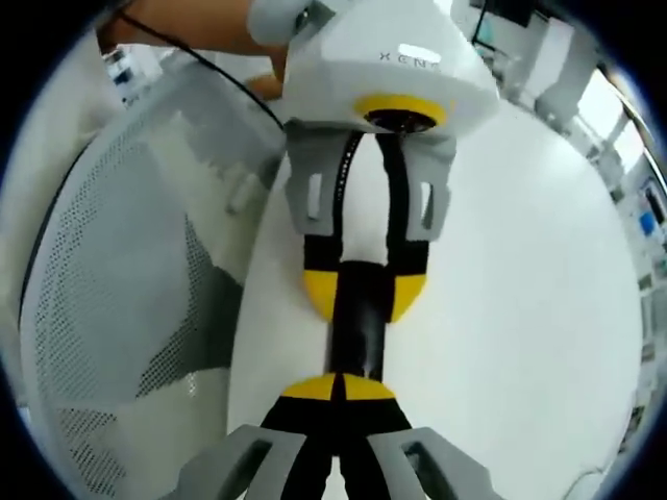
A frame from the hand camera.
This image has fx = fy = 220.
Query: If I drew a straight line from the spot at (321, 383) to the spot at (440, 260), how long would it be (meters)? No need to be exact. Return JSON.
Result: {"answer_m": 0.16}
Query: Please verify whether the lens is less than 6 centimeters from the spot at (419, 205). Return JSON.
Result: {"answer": false}
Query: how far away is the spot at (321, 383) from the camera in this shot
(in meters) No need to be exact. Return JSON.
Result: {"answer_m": 0.09}
